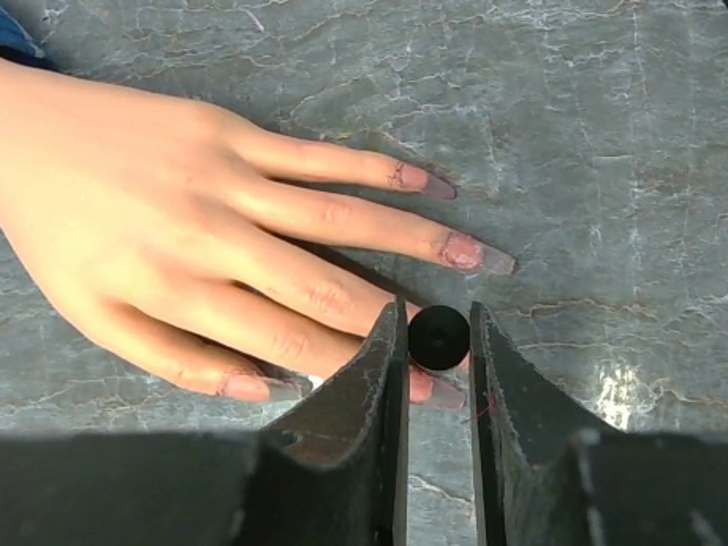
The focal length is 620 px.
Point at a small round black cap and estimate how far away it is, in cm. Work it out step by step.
Location: (439, 331)
Opposite edges: (439, 306), (439, 371)
Span in pixels = 371 - 306 = 65 px
Actual span ≈ 1.4 cm
Distance = focal length × actual span / span in pixels = 620 × 1.4 / 65 = 13.4 cm
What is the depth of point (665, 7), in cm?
20.8
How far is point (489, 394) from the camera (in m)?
0.093
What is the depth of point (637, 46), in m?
0.207
